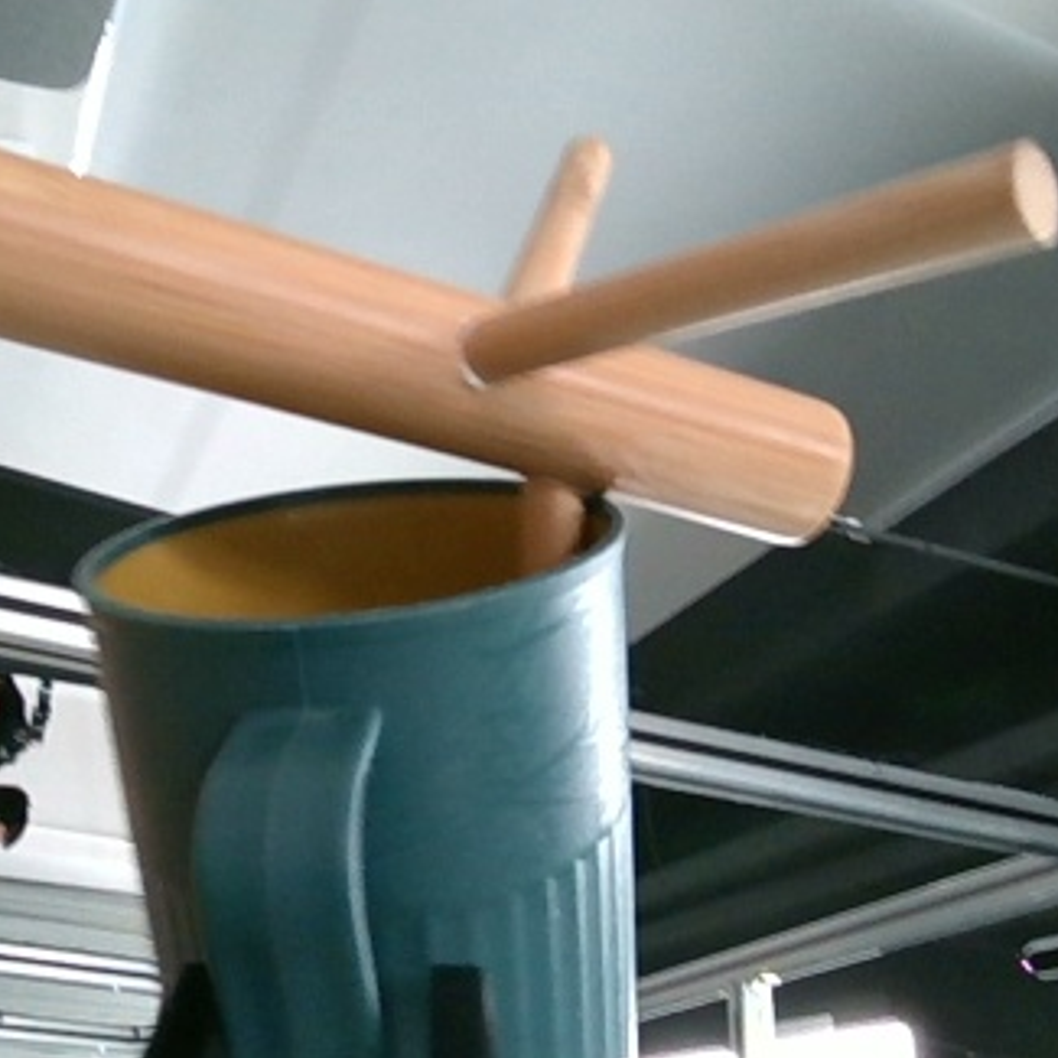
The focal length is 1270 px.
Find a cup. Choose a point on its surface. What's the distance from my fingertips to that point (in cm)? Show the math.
Where the fingertips would meet: pixel (334, 1034), depth ≈ 16.4 cm
Cup: pixel (372, 714), depth ≈ 14.2 cm
Ahead = object depth - fingertip depth = 14.2 - 16.4 = -2.2 cm
Right of the fingertips ≈ 0.6 cm
Down from the fingertips ≈ -4.5 cm
Distance = √(ahead² + right² + down²) = √((-2.2)² + 0.6² + (-4.5)²) = 5.0 cm
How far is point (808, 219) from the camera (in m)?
0.141
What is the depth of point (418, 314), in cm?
18.0
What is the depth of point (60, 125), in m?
2.369
